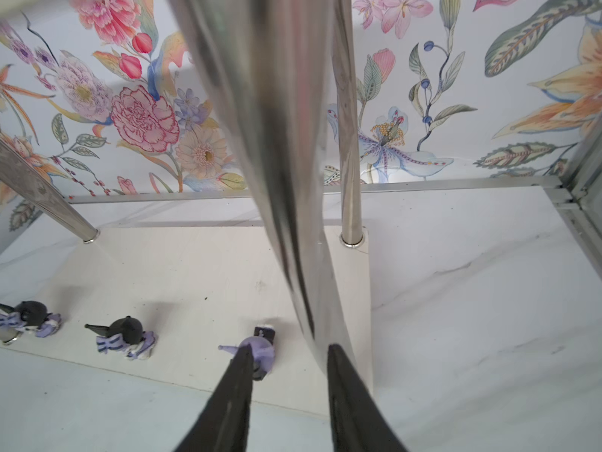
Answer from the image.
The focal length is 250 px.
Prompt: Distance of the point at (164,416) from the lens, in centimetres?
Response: That's 30.6cm.

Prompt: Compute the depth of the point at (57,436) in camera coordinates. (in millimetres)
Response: Looks like 313mm.

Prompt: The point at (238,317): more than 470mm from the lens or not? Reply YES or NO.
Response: NO

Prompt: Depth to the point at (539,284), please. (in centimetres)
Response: 31.9cm from the camera.

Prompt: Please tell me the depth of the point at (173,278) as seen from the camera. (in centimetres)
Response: Approximately 34.5cm.

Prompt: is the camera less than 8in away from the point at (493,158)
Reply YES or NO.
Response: NO

